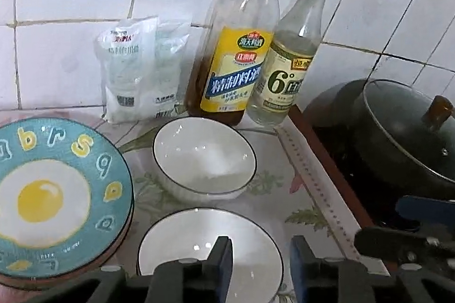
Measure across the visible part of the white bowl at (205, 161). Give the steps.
Real size: about 11.3 cm
Edge pixels: (158, 167), (252, 150)
Apparent size = sqrt((252 - 158)^2 + (167 - 150)^2) = 96 px
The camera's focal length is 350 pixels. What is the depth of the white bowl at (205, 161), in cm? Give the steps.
Depth = focal length * real size / apparent size = 350 * 11.3 / 96 = 41.2 cm
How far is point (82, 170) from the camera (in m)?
0.36
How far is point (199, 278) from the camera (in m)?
0.10
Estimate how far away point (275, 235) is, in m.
0.42
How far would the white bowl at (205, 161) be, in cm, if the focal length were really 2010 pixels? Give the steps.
Depth = focal length * real size / apparent size = 2010 * 11.3 / 96 = 236.6 cm
